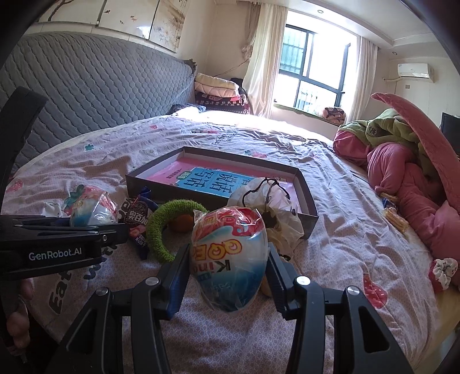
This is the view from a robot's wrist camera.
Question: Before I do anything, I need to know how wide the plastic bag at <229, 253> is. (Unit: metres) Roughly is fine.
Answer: 0.04 m

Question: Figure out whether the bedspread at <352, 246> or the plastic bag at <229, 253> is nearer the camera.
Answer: The plastic bag sits closer.

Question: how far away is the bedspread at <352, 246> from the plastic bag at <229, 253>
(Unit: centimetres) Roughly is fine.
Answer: approx 25 cm

